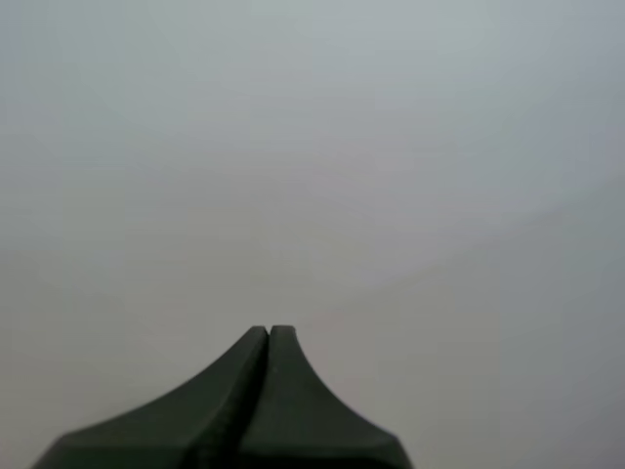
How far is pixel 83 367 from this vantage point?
1.178ft

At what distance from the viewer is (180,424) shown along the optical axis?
55 mm

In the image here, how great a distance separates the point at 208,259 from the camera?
1.062 ft

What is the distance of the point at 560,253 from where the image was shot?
31.4 cm

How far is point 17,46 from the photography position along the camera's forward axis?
0.947 ft

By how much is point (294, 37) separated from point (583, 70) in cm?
21.7

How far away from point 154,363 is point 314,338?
0.505 feet

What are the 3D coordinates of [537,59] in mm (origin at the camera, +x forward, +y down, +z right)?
(279, -134, 166)

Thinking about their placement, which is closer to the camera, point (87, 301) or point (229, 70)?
point (229, 70)

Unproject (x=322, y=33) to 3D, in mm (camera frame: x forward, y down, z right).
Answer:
(279, -152, 6)

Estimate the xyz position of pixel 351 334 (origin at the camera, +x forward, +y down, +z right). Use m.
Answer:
(0.337, 0.086, 0.032)

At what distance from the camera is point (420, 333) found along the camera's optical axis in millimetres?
334

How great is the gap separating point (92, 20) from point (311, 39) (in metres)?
0.164

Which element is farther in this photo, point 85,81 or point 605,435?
point 605,435

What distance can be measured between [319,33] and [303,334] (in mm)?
246

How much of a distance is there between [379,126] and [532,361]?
25.0 centimetres

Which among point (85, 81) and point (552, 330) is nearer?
point (85, 81)

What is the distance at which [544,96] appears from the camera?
28.5 cm

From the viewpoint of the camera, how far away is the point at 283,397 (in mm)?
69

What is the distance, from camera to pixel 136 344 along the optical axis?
0.349 m

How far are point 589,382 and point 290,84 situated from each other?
1.211 feet
